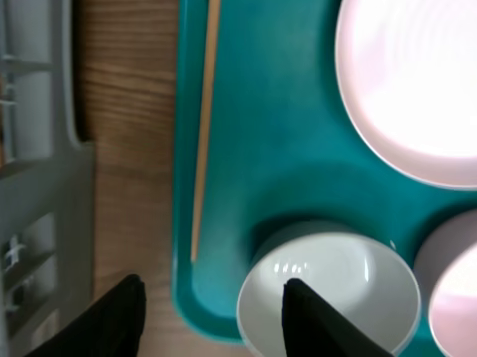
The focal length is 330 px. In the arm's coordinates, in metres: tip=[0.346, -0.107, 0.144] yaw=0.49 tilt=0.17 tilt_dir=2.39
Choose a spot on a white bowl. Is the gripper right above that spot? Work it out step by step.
White bowl: pixel (357, 273)
Where the gripper would land: (225, 164)
Error right in the picture ≈ 0.104 m
Error up in the picture ≈ -0.081 m
Picture right, in the arm's axes = (cos(yaw), sin(yaw)) = (cos(0.49), sin(0.49)) = (0.882, 0.471)
Picture up, in the arm's axes = (-sin(yaw), cos(yaw)) = (-0.471, 0.882)
Move = error right × picture right + error up × picture up = 0.104 × (0.882, 0.471) + (-0.081) × (-0.471, 0.882) = (0.130, -0.022) m
Target = tip + move = (0.346, -0.107) + (0.130, -0.022) = (0.476, -0.129) m
Distance to move = √(0.130² + (-0.022)²) = 0.132 m
Lined up (within 0.02 m)? 0.132 ≥ 0.02, so no
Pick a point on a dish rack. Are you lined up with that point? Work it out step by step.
Dish rack: pixel (21, 207)
Where the gripper would land: (225, 164)
Error right in the picture ≈ -0.105 m
Error up in the picture ≈ -0.006 m
Picture right, in the arm's axes = (cos(yaw), sin(yaw)) = (cos(0.49), sin(0.49)) = (0.882, 0.471)
Picture up, in the arm's axes = (-sin(yaw), cos(yaw)) = (-0.471, 0.882)
Move = error right × picture right + error up × picture up = -0.105 × (0.882, 0.471) + (-0.006) × (-0.471, 0.882) = (-0.090, -0.055) m
Target = tip + move = (0.346, -0.107) + (-0.090, -0.055) = (0.256, -0.162) m
Distance to move = √((-0.090)² + (-0.055)²) = 0.105 m
Lined up (within 0.02 m)? 0.105 ≥ 0.02, so no
